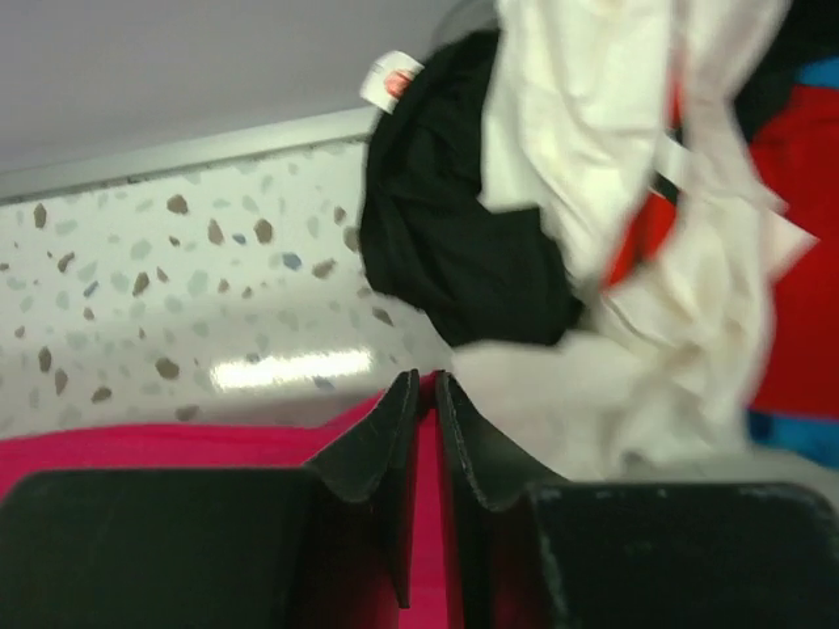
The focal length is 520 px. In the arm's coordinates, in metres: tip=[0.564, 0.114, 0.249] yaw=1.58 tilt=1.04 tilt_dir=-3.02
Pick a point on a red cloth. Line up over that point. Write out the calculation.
Red cloth: pixel (796, 147)
Spot straight below the gripper: (488, 395)
Error right in the picture ≈ 0.170 m
Error up in the picture ≈ 0.126 m
Picture right, in the arm's axes = (cos(yaw), sin(yaw)) = (cos(1.58), sin(1.58)) = (-0.009, 1.000)
Picture up, in the arm's axes = (-sin(yaw), cos(yaw)) = (-1.000, -0.009)
Move = error right · picture right + error up · picture up = 0.170 · (-0.009, 1.000) + 0.126 · (-1.000, -0.009) = (-0.128, 0.169) m
Goal = tip + move = (0.564, 0.114) + (-0.128, 0.169) = (0.436, 0.283) m
Distance to move = √((-0.128)² + 0.169²) = 0.212 m
Lined up before moving (within 0.02 m)? 0.212 ≥ 0.02, so no
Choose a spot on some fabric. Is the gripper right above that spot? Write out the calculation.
Fabric: pixel (485, 274)
Spot straight below the gripper: (488, 395)
Error right in the picture ≈ 0.010 m
Error up in the picture ≈ 0.056 m
Picture right, in the arm's axes = (cos(yaw), sin(yaw)) = (cos(1.58), sin(1.58)) = (-0.009, 1.000)
Picture up, in the arm's axes = (-sin(yaw), cos(yaw)) = (-1.000, -0.009)
Move = error right · picture right + error up · picture up = 0.010 · (-0.009, 1.000) + 0.056 · (-1.000, -0.009) = (-0.056, 0.009) m
Goal = tip + move = (0.564, 0.114) + (-0.056, 0.009) = (0.508, 0.123) m
Distance to move = √((-0.056)² + 0.009²) = 0.057 m
Lined up (within 0.02 m)? 0.057 ≥ 0.02, so no
